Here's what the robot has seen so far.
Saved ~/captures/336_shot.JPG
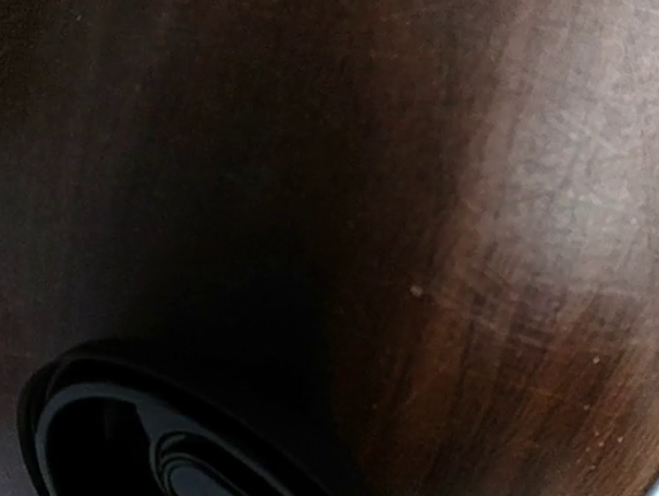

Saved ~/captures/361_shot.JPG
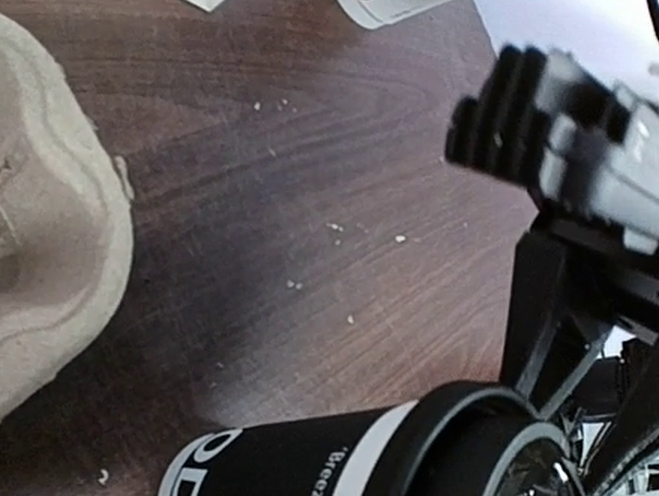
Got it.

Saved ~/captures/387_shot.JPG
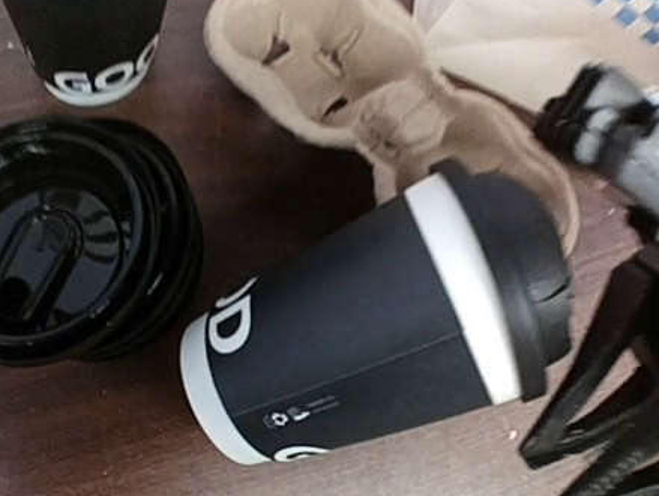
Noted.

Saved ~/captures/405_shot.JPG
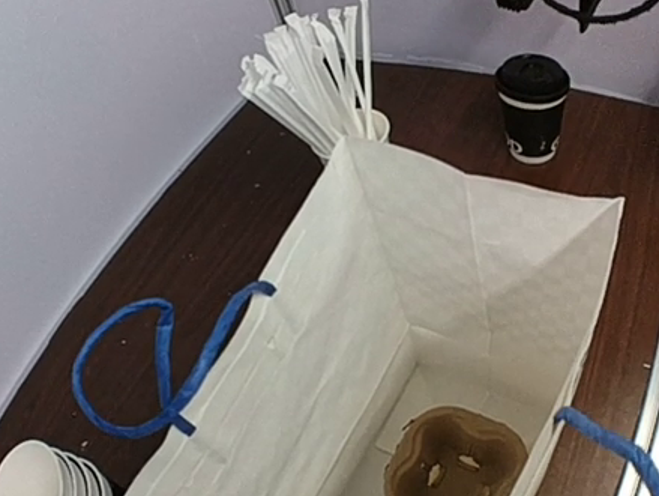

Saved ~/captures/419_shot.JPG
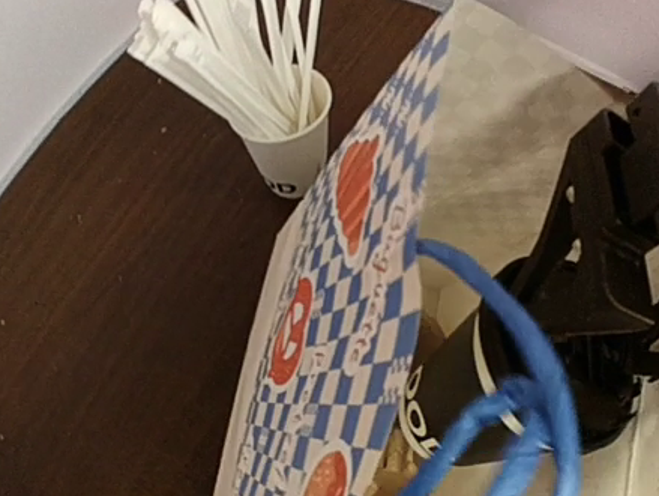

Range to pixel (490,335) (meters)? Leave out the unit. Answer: 0.186
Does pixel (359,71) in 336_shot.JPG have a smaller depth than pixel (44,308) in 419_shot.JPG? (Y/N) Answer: Y
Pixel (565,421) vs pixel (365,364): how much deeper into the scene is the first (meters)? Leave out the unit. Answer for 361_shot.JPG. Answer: 0.195
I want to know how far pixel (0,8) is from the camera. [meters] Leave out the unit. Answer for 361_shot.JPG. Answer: 0.153
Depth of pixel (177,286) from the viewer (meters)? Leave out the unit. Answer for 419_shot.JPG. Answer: 0.467
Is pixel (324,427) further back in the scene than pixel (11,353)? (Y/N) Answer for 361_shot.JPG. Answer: Y
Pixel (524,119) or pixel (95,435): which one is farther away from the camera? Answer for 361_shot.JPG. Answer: pixel (95,435)
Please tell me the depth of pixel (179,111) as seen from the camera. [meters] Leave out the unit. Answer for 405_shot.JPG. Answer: 0.795
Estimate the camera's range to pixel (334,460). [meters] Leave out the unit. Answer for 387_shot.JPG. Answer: 0.218
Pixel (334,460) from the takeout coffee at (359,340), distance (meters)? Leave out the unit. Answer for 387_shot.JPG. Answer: 0.104
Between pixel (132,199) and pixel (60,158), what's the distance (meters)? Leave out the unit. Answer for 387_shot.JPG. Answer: 0.038
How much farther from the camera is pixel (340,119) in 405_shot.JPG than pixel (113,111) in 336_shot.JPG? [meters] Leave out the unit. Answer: 0.463
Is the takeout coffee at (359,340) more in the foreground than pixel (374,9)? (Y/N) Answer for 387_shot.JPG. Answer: Y
